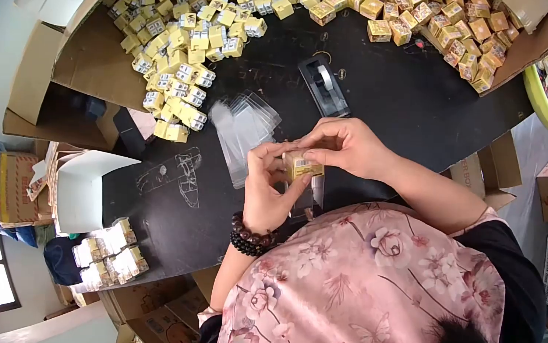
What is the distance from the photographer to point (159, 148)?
0.60 m

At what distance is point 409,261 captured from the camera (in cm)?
18.2

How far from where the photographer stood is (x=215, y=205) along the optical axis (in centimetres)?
52.9

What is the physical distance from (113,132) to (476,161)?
1362 mm

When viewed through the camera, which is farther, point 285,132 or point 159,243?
point 159,243

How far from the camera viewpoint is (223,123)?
525 mm

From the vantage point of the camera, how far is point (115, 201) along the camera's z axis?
2.161 ft

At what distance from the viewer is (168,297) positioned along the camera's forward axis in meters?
1.09

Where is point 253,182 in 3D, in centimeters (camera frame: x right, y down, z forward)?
(-2.7, 1.4, 29.6)

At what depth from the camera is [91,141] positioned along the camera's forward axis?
728 millimetres

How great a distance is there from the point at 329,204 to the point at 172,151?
0.43 meters

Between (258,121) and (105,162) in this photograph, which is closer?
(258,121)

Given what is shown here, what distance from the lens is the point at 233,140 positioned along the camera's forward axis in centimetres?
51.2

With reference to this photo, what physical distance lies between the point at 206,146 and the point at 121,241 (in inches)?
16.94

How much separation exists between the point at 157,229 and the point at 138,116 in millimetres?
337

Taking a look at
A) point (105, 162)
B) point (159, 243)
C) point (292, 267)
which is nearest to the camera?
point (292, 267)

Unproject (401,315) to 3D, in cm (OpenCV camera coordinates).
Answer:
(10.6, 12.3, 14.0)

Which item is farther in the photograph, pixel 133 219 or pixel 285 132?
pixel 133 219

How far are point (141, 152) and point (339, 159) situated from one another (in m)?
0.62

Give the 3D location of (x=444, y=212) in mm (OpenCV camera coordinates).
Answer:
(243, 60, 252)

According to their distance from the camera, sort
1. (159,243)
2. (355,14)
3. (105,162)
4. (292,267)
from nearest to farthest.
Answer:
(292,267)
(355,14)
(159,243)
(105,162)

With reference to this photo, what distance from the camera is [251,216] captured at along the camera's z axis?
0.31m

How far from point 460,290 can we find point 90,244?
1007 millimetres
